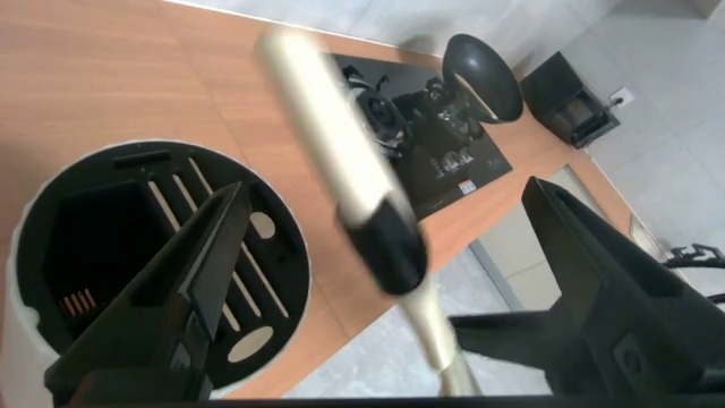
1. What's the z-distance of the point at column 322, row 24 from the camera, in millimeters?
Its depth is about 823 millimeters.
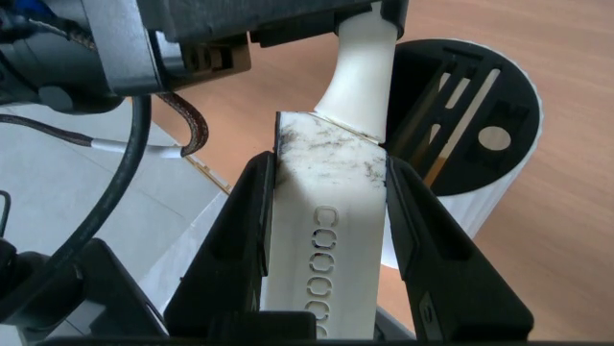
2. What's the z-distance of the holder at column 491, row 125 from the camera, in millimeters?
Its depth is about 212 millimeters.
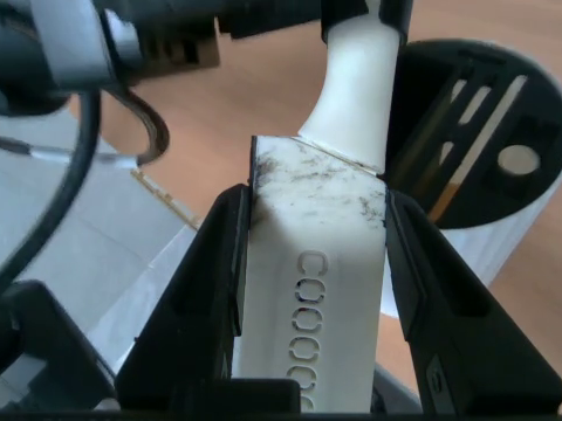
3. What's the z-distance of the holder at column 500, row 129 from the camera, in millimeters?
Its depth is about 218 millimeters.
